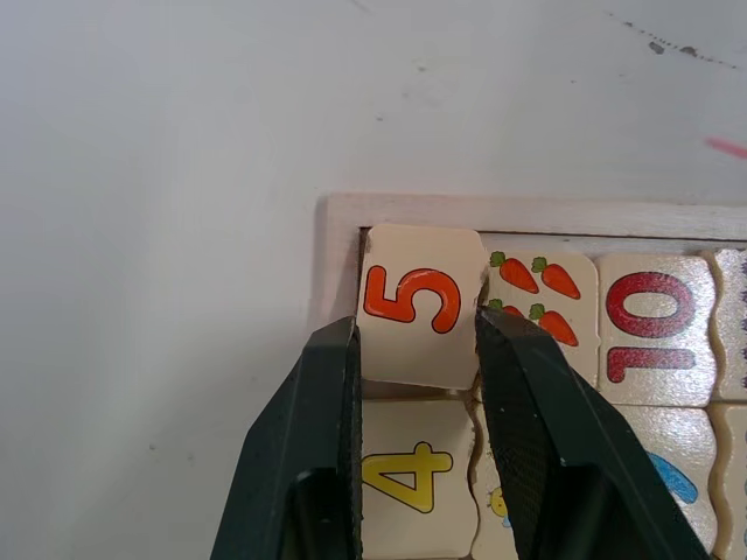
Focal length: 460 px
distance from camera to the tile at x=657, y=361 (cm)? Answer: About 10.7 cm.
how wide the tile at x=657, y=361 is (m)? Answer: 0.025 m
